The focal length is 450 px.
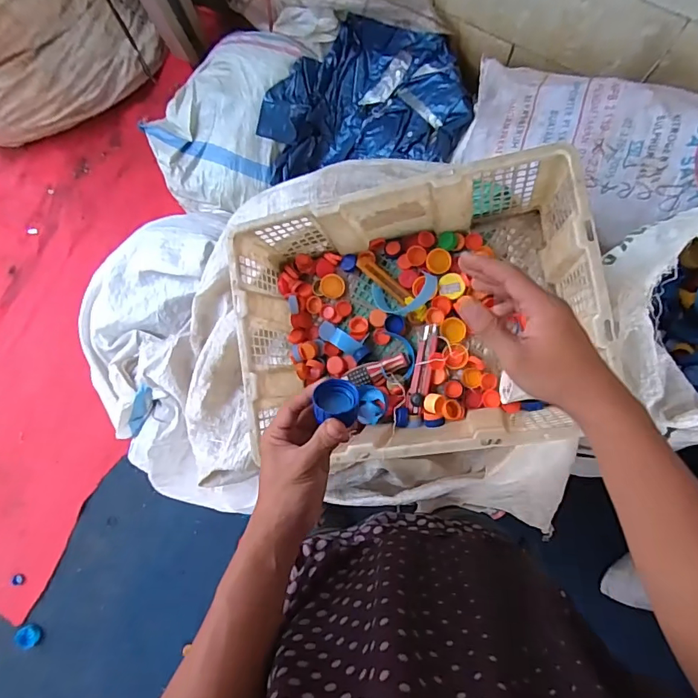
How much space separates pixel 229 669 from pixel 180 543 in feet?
4.109

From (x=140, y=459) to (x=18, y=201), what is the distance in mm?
1251

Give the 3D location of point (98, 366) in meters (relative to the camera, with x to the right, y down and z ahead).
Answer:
(-0.588, 0.040, 1.064)

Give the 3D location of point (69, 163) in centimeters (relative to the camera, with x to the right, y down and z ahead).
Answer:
(-101.2, -67.1, 164.5)

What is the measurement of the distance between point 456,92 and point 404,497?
0.955m

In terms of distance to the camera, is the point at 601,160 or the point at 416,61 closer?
the point at 601,160

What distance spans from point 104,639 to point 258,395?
52.71 inches

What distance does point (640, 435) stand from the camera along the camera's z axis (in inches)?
13.27

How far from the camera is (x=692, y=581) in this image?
1.042 ft

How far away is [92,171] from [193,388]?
4.119 feet

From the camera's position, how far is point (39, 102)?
56.98 inches

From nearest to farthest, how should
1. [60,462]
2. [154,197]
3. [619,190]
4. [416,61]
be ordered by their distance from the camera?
[619,190] < [416,61] < [60,462] < [154,197]

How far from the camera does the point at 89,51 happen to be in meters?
1.421

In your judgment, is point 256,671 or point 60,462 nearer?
point 256,671

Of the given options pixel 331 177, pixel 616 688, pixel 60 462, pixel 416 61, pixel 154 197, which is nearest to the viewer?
pixel 616 688

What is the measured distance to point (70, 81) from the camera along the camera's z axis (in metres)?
1.435

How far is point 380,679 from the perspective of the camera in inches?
11.01

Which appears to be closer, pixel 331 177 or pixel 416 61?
pixel 331 177

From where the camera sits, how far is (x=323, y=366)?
0.775m

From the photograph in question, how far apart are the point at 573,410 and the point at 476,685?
19.9 centimetres

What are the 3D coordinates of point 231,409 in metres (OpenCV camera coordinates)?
(-0.212, 0.110, 0.820)

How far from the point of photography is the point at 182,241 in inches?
38.81

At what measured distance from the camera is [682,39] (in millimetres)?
854
